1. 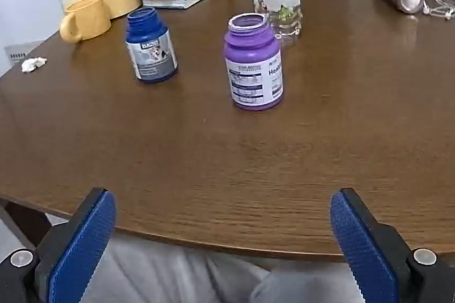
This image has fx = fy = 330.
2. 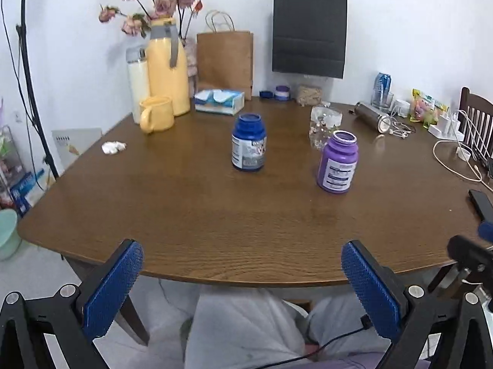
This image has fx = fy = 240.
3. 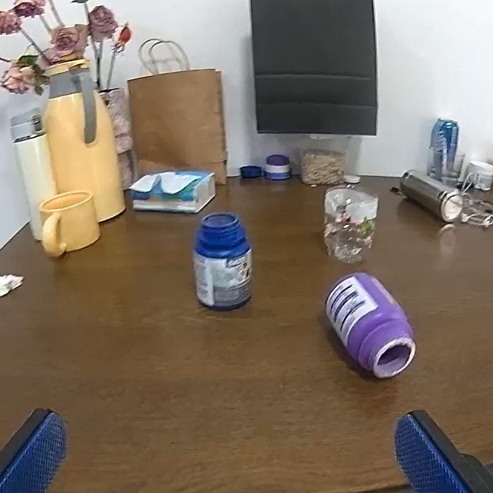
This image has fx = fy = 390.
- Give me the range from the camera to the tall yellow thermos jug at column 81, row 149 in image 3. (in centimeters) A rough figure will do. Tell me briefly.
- That's 60 cm.
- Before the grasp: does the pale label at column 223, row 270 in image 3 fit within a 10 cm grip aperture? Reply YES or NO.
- YES.
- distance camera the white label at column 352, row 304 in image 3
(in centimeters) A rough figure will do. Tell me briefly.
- It's about 34 cm away.
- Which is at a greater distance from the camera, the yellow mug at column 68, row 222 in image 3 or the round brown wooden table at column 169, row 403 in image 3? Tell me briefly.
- The yellow mug lies farther out.
